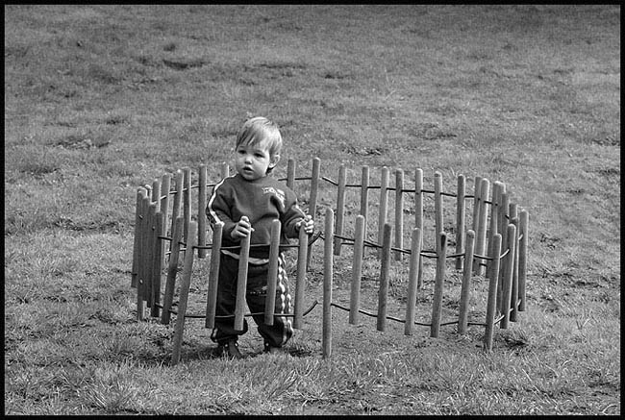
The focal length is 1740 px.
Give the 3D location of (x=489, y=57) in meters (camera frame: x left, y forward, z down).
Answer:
(-3.39, 33.28, -2.92)

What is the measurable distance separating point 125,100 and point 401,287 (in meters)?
13.4

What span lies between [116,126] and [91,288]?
1039cm

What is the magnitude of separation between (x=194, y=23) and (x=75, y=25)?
3119mm

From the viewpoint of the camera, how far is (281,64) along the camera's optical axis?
30859mm

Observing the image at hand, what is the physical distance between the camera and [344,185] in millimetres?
14266

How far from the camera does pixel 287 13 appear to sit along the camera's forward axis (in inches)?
1553

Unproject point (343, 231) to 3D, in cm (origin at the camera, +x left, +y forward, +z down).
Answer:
(-30, 1667, 20)

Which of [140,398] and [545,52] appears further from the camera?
[545,52]

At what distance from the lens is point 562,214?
60.1 feet

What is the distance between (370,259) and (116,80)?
13.9 meters

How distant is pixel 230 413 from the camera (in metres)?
9.00

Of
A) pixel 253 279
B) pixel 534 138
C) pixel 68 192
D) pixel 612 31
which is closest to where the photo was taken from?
pixel 253 279

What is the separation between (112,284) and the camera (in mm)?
13648

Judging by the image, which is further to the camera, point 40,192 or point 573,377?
point 40,192

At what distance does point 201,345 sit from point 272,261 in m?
1.57

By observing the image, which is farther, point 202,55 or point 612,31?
point 612,31

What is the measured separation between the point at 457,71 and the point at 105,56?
6.28 meters

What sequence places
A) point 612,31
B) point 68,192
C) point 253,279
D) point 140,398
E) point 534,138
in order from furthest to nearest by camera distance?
point 612,31 > point 534,138 > point 68,192 > point 253,279 > point 140,398

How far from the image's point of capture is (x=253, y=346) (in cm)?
1139

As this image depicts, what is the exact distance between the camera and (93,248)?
15.3 m

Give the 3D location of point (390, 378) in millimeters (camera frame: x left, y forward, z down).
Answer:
(-456, 10125, 979)

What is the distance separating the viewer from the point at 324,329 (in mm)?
10555
